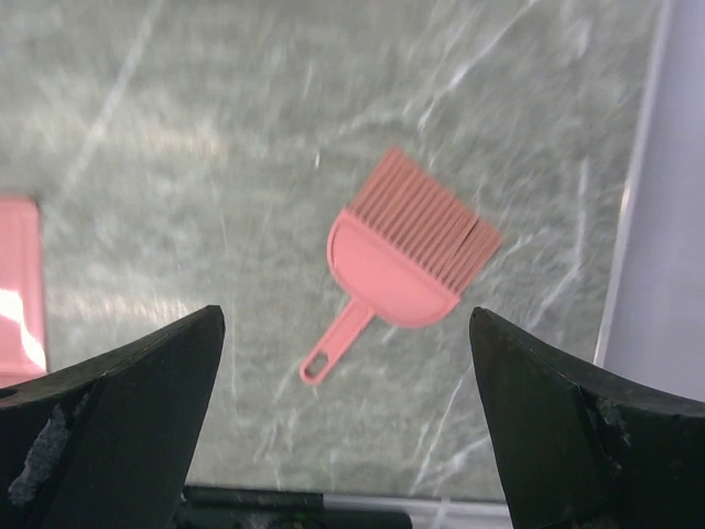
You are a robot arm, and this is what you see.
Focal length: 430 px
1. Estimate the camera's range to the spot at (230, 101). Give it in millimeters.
329 mm.
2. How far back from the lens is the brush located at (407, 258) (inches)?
14.0 in.
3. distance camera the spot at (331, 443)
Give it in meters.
0.371 m.
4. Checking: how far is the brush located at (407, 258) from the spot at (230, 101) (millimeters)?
184 mm.
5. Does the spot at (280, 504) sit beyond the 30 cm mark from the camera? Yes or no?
Yes.
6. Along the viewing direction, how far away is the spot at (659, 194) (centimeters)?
37.1 cm.
